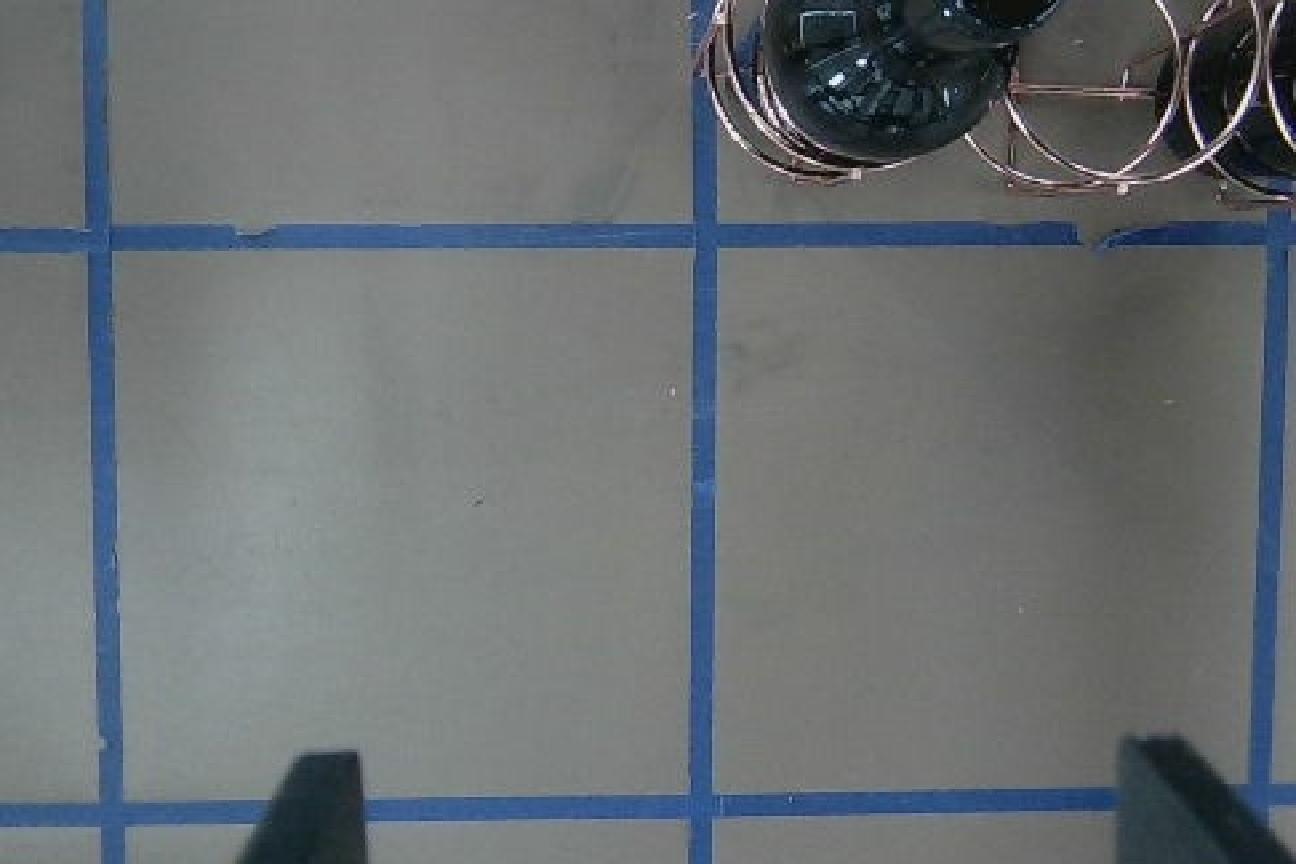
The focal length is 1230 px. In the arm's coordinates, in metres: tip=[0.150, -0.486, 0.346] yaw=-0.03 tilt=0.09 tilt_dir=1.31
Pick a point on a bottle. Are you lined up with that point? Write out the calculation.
Bottle: at (897, 14)
Spot straight below the gripper: (657, 447)
Gap right in the picture ≈ 0.053 m
Gap up in the picture ≈ 0.128 m
Picture right, in the arm's axes = (cos(yaw), sin(yaw)) = (cos(-0.03), sin(-0.03)) = (1.000, -0.030)
Picture up, in the arm's axes = (-sin(yaw), cos(yaw)) = (0.030, 1.000)
Move = gap right × picture right + gap up × picture up = 0.053 × (1.000, -0.030) + 0.128 × (0.030, 1.000) = (0.057, 0.126) m
Goal = tip + move = (0.150, -0.486) + (0.057, 0.126) = (0.207, -0.360) m
Distance to move = √(0.057² + 0.126²) = 0.138 m
Lined up (within 0.02 m)? 0.138 ≥ 0.02, so no
